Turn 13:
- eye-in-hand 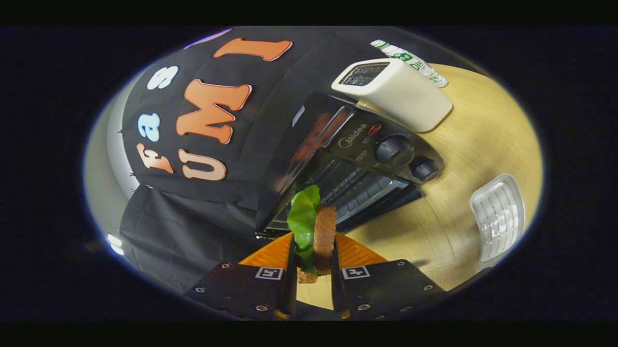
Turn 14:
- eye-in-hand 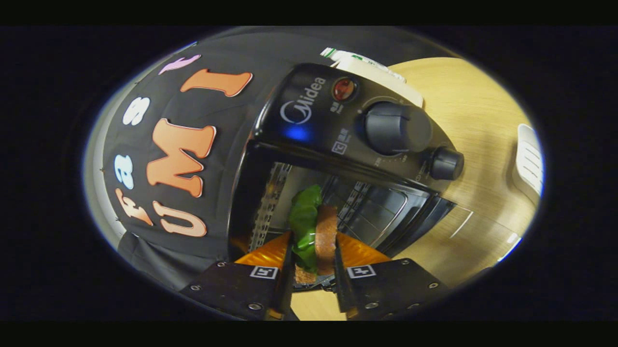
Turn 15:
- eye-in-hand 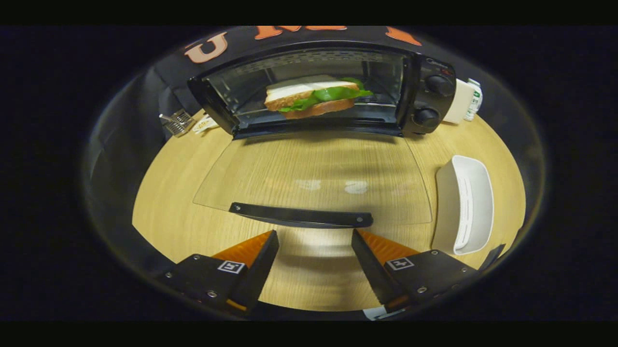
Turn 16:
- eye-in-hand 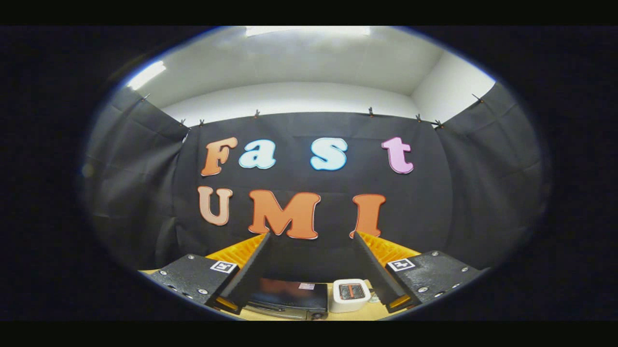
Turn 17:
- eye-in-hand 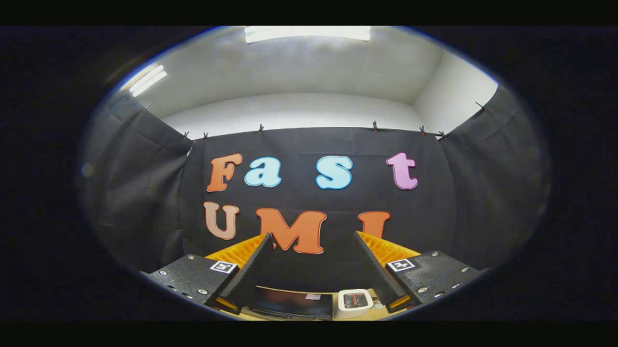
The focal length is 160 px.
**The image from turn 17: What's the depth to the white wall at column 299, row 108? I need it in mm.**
2369 mm

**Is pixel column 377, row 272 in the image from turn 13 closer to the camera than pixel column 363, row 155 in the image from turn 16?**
Yes

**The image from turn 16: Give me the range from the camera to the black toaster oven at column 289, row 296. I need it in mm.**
527 mm

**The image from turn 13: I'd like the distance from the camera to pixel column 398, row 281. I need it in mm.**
55 mm

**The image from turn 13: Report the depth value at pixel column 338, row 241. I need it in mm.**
116 mm

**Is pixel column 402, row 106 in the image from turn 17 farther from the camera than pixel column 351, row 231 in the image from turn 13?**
Yes

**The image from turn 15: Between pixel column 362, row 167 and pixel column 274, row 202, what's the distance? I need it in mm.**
127 mm

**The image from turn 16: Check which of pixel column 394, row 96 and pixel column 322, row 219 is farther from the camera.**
Pixel column 394, row 96

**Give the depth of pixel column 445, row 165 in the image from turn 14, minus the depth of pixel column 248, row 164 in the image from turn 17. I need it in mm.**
-870 mm

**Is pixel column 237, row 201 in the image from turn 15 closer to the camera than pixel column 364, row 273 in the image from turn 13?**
No

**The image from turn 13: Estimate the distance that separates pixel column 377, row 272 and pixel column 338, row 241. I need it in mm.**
51 mm

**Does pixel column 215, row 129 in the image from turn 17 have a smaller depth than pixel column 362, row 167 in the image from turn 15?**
No

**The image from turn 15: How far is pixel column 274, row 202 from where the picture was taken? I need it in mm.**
203 mm

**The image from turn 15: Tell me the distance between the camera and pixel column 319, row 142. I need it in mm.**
230 mm

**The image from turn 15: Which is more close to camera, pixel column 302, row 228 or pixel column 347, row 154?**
Pixel column 302, row 228

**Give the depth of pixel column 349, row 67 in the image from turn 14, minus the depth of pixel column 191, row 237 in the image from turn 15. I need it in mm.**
-80 mm

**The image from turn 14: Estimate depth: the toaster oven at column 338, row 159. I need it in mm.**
79 mm

